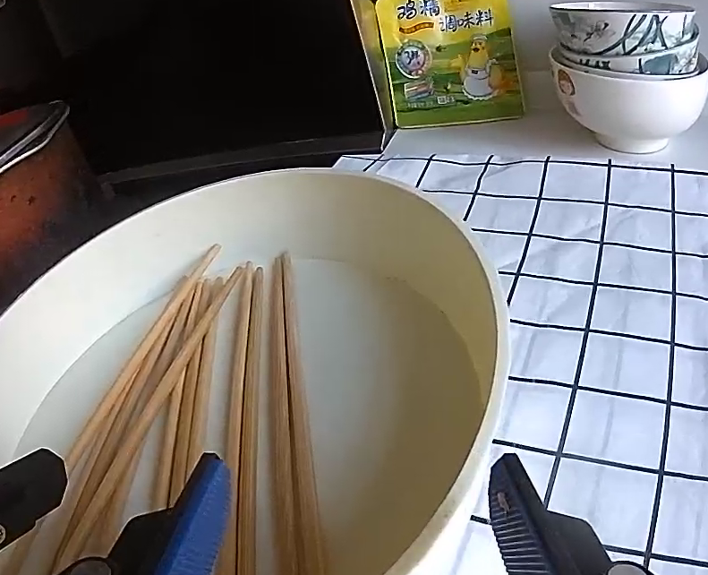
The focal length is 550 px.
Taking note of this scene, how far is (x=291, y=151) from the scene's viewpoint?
540 mm

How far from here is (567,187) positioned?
36.1 centimetres

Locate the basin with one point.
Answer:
(491, 349)

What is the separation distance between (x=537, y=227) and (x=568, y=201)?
3.4cm

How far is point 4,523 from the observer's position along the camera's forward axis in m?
0.106

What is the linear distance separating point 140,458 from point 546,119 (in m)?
0.437

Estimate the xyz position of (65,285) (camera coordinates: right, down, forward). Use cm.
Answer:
(-18.0, -0.5, 31.2)

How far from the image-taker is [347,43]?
1.483 ft

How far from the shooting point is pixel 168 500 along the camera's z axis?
0.716 feet

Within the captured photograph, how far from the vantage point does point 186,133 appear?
0.573 m

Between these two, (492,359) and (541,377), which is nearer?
(492,359)

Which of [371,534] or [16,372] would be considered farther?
[16,372]

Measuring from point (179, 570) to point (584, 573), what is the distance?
0.065 metres

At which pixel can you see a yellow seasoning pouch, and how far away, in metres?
(451, 40), 0.474 metres

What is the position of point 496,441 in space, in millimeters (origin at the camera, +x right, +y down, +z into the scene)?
(64, 68, 235)

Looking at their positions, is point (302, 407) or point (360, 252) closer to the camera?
point (302, 407)

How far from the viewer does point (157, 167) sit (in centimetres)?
61.2

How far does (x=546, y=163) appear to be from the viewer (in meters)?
0.381

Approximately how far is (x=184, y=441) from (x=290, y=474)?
5.9cm
